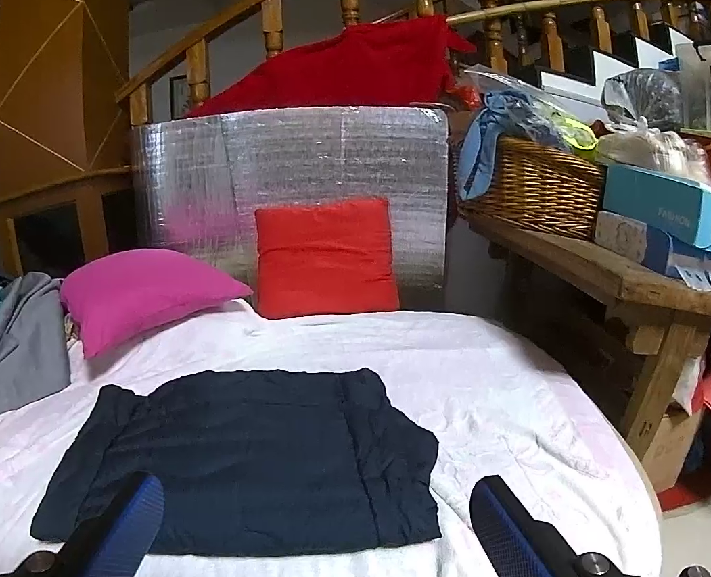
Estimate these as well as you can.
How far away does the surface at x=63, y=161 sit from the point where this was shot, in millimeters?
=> 949 millimeters
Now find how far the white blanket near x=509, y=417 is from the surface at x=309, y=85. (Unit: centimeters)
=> 106.7 centimeters
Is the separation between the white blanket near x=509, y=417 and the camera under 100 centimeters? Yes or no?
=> yes
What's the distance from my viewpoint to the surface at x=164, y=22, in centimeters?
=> 339.0 centimeters
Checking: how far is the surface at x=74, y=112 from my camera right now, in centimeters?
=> 92.0 centimeters
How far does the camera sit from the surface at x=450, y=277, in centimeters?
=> 136.9 centimeters
